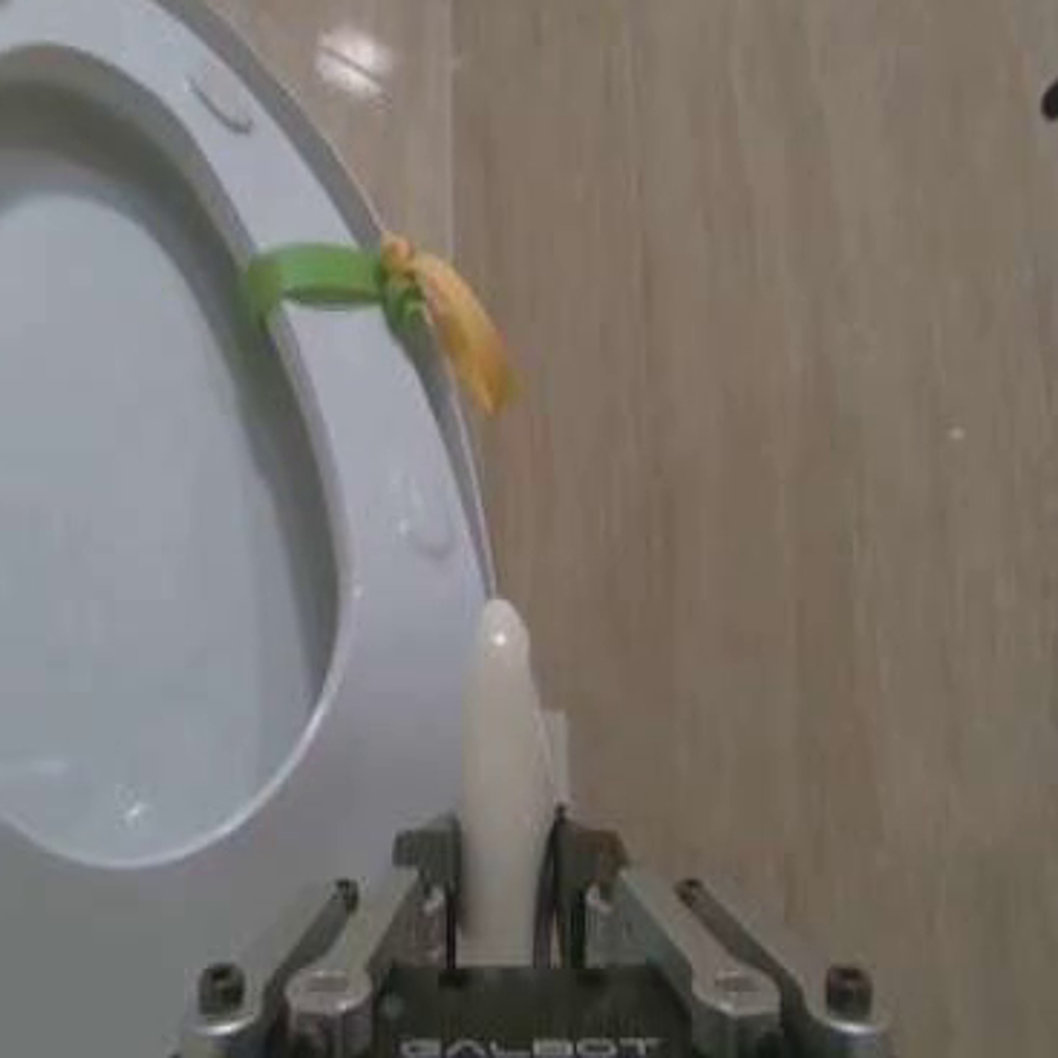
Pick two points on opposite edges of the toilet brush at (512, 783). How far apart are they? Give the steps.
Physical size ≈ 2.1 cm
Edges: (463, 782), (558, 784)
Size in the image = sqrt((558 - 463)^2 + (784 - 782)^2) = 95 px
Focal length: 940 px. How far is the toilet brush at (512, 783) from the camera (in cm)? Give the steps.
Depth = focal length * physical size / size in the image = 940 * 2.1 / 95 = 20.8 cm
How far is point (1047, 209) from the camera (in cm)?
57.7
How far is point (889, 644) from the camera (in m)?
0.628
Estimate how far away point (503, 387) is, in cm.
53.2
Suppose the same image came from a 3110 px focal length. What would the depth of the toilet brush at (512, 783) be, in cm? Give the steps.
Depth = focal length * physical size / size in the image = 3110 * 2.1 / 95 = 68.7 cm
